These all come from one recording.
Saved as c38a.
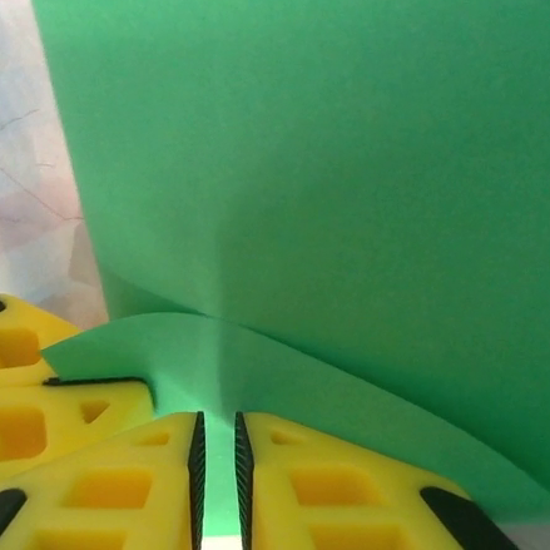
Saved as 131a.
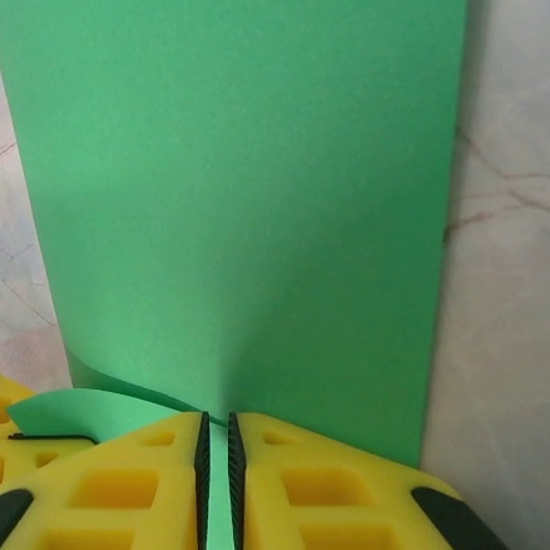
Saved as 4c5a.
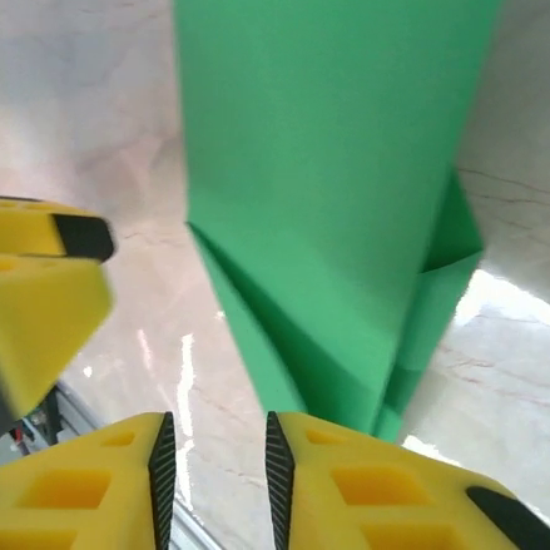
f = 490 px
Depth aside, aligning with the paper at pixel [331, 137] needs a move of 3 cm right and 4 cm up.
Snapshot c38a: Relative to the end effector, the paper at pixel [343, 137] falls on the right.
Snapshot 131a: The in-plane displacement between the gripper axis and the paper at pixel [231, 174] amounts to 0 cm right and 5 cm up.
